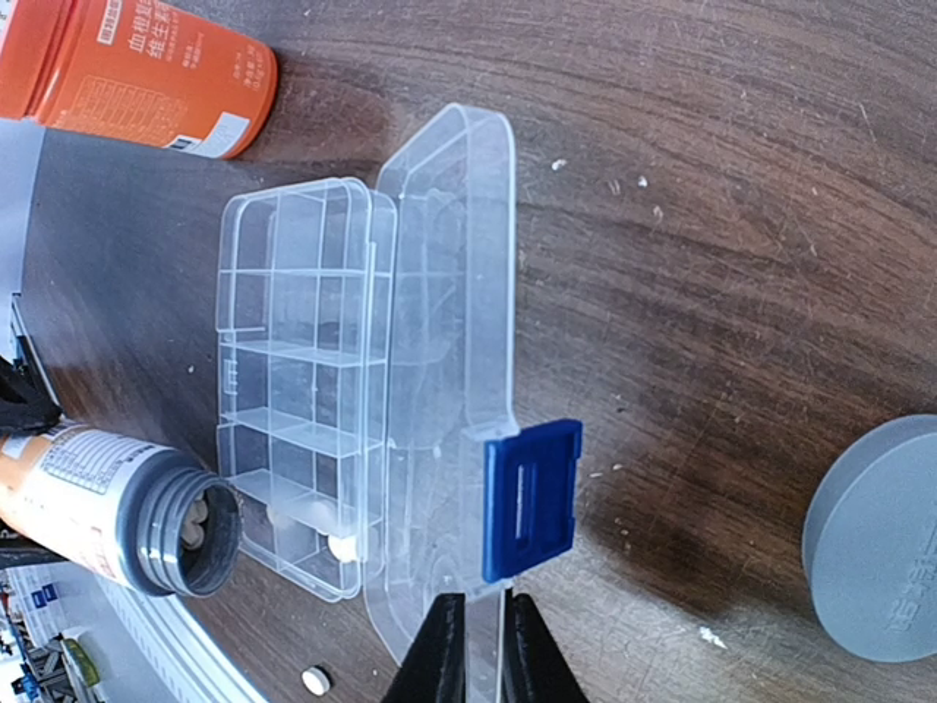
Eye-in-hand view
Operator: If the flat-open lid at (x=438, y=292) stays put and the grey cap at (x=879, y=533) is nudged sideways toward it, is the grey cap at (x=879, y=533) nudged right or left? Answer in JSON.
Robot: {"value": "left"}
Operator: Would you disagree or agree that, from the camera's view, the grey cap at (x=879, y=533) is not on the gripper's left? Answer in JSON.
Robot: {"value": "agree"}
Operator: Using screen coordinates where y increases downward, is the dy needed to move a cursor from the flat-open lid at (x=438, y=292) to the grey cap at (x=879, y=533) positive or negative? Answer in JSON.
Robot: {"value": "positive"}
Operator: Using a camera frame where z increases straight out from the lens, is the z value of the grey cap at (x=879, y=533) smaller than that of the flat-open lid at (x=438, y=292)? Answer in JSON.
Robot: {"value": "yes"}
